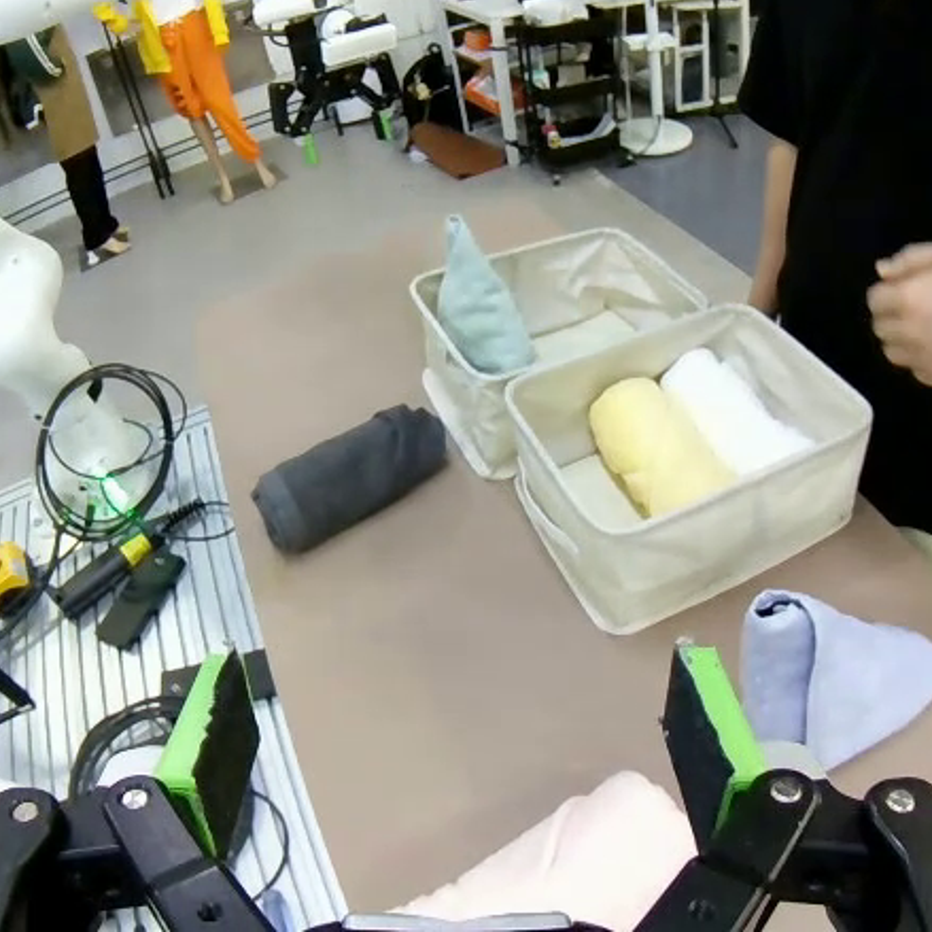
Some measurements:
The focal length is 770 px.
To put the yellow roll where the dark grey towel at pixel (323, 491) is, should it go right or left in the photo?
left
Is the dark grey towel at pixel (323, 491) under 5.6 cm wide? (Y/N)
N
